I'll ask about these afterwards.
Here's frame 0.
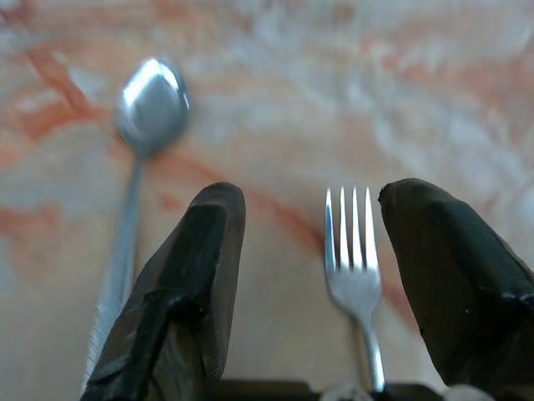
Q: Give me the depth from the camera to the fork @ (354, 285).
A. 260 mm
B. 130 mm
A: B
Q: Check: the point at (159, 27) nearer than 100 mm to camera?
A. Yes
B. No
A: B
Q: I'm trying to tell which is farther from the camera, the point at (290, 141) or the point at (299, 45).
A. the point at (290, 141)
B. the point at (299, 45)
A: B
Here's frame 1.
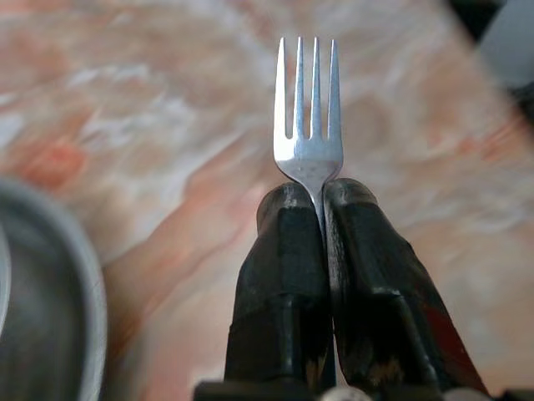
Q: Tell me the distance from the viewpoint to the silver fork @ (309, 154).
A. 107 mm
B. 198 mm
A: A
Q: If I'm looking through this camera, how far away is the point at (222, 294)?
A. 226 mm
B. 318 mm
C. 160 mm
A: C
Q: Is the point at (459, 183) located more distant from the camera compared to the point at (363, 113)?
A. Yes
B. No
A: B
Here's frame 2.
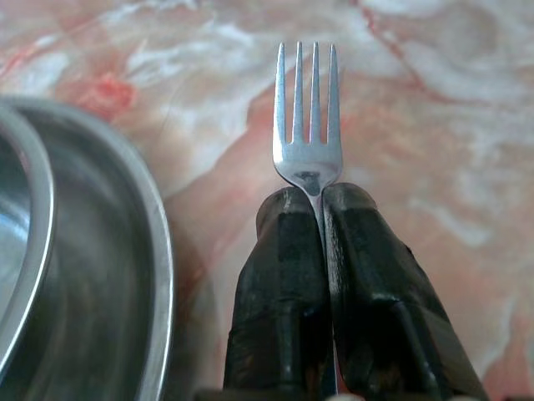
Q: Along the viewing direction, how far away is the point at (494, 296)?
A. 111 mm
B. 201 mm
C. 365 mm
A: A
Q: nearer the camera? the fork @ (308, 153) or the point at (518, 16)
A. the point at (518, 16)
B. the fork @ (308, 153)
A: B
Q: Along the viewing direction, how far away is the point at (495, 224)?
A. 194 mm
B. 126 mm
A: B
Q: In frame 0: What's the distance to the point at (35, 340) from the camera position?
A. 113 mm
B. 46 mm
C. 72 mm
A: A
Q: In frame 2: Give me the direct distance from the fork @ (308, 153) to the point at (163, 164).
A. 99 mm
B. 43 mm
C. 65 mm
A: C
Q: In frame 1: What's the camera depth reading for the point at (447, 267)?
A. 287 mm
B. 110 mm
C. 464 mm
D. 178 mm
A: D
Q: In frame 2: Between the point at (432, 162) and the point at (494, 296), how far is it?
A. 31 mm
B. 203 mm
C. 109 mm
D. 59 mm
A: D
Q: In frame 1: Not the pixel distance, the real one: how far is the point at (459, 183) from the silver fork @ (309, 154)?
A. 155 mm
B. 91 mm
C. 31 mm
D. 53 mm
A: A
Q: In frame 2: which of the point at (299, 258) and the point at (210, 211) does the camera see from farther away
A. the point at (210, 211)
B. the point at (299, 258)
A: A
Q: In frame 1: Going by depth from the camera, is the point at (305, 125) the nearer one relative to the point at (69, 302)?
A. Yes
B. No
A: A
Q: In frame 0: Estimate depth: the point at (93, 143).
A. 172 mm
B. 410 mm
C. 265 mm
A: A
